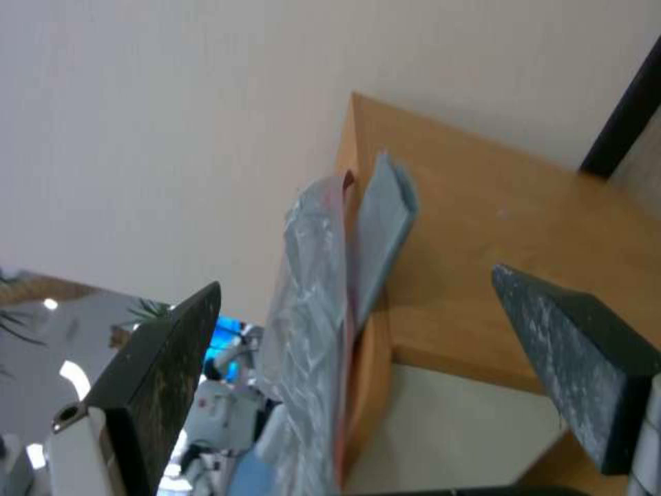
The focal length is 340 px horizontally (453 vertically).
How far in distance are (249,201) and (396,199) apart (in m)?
0.41

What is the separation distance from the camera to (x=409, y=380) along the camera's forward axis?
216 mm

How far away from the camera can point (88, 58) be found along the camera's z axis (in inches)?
17.77

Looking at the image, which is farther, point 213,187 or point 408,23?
point 213,187

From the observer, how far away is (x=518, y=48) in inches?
17.96

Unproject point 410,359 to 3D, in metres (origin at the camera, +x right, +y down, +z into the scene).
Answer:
(0.048, 0.051, 0.208)

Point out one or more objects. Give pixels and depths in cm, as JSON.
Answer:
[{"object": "bag", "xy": [313, 288], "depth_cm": 23.5}]

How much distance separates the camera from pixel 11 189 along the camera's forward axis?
54.4 cm

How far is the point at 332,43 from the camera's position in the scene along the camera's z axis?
0.45 metres

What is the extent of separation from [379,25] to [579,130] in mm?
338

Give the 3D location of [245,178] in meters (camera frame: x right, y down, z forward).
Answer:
(-0.140, -0.086, 0.541)

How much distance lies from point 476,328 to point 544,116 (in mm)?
397

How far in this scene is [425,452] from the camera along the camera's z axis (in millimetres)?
265

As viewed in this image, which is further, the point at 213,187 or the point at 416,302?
the point at 213,187

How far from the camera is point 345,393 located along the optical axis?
0.23 m

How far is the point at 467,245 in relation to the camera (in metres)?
0.29

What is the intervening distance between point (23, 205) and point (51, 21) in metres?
0.26

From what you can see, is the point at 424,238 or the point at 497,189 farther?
the point at 497,189
